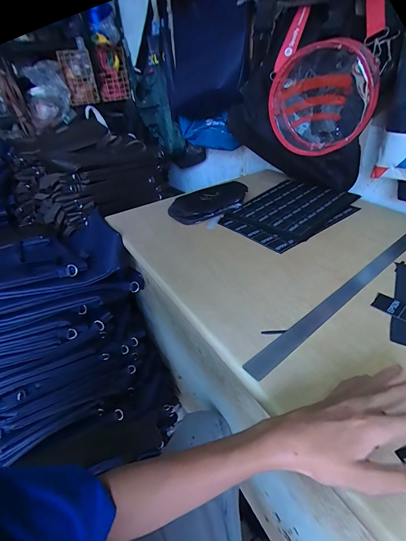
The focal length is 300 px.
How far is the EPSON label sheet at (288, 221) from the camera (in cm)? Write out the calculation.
Opposite edges: (218, 224), (359, 197)
True size ≈ 35.7 cm
Size in the image = √((359 − 218)² + (224 − 197)²) = 144 px
Distance = focal length × true size / size in the image = 300 × 35.7 / 144 = 74.4 cm
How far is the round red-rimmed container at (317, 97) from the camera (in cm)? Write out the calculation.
Opposite edges: (323, 40), (322, 155)
True size ≈ 25.1 cm
Size in the image = √((323 − 322)² + (155 − 40)²) = 115 px
Distance = focal length × true size / size in the image = 300 × 25.1 / 115 = 65.5 cm
